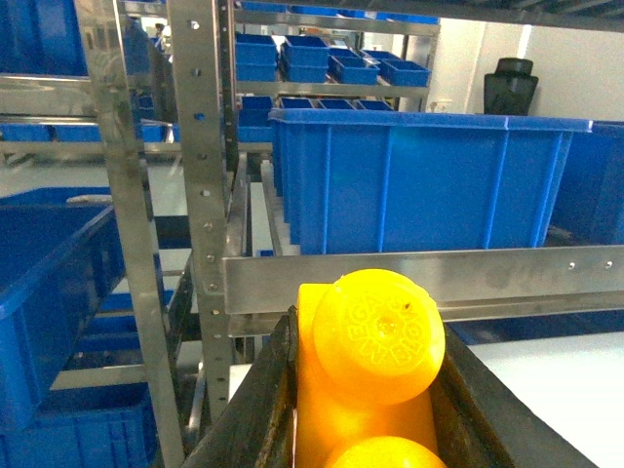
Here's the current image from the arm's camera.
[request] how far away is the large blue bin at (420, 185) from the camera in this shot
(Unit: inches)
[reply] 16.2 inches
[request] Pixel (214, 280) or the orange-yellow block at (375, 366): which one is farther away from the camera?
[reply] Pixel (214, 280)
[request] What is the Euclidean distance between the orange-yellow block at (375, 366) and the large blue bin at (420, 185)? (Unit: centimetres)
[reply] 36.5 centimetres
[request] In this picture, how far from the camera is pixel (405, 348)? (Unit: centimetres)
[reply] 6.8 centimetres
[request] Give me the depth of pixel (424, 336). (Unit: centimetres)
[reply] 6.9 centimetres
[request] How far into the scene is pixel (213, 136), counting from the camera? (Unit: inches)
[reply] 17.6 inches
